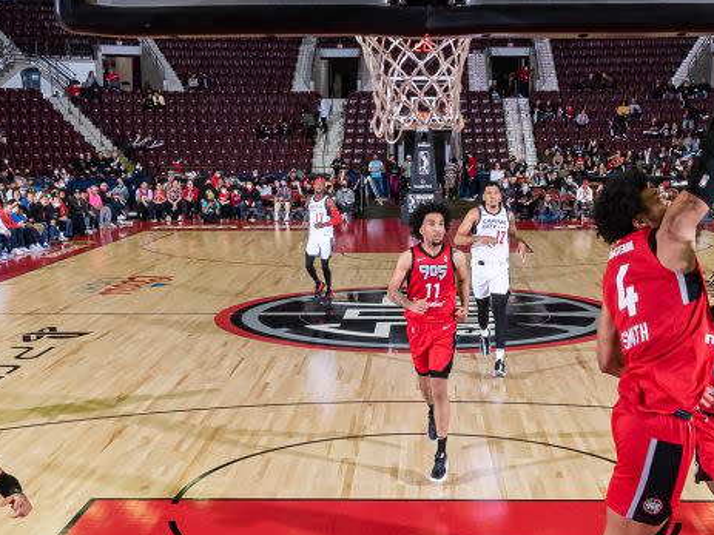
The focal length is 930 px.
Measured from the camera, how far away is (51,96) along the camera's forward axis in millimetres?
32159

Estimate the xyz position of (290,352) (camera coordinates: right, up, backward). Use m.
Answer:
(-0.68, -0.89, -9.74)

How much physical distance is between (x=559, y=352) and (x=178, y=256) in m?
9.94

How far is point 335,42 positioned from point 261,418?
1215 inches

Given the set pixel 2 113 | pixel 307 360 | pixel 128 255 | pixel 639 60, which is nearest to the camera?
pixel 307 360

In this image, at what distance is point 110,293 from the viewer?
45.0ft

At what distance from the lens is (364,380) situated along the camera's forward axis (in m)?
8.50

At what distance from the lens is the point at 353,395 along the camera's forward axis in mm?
7999

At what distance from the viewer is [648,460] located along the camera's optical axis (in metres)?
3.17

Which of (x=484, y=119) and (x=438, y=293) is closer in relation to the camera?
(x=438, y=293)

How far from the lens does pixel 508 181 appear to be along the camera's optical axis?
25.6 m

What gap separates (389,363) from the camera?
30.0 ft

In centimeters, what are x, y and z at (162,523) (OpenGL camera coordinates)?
(-111, -147, -533)

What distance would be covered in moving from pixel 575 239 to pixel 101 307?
1079cm

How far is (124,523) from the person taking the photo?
17.5 ft

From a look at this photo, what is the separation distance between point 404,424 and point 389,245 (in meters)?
11.8

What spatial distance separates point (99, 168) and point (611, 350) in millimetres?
25087

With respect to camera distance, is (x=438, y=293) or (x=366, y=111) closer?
(x=438, y=293)

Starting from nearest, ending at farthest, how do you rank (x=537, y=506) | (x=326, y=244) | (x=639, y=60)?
(x=537, y=506)
(x=326, y=244)
(x=639, y=60)

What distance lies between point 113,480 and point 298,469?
3.91 ft

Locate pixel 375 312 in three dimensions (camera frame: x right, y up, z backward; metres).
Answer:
(0.25, -0.58, -11.88)

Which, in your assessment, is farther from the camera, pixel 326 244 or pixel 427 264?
pixel 326 244

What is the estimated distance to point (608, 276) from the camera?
3.40 metres
